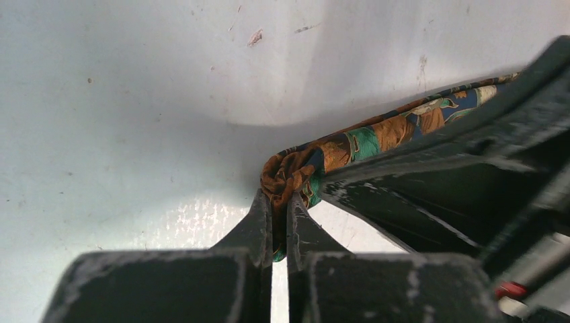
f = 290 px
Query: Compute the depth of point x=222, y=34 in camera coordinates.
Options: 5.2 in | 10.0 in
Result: 5.2 in
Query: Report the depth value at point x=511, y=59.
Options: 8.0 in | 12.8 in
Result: 12.8 in
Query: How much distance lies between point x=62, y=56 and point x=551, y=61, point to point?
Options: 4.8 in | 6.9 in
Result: 6.9 in
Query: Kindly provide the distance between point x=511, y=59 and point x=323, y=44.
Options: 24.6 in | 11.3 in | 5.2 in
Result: 11.3 in
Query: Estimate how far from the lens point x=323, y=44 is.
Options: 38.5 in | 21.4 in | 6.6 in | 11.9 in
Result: 6.6 in
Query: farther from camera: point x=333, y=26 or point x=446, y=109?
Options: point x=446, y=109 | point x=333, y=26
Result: point x=446, y=109
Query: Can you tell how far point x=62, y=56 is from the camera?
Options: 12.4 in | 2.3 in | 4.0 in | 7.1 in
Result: 4.0 in
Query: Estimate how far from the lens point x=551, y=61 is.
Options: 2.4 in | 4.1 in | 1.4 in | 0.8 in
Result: 4.1 in
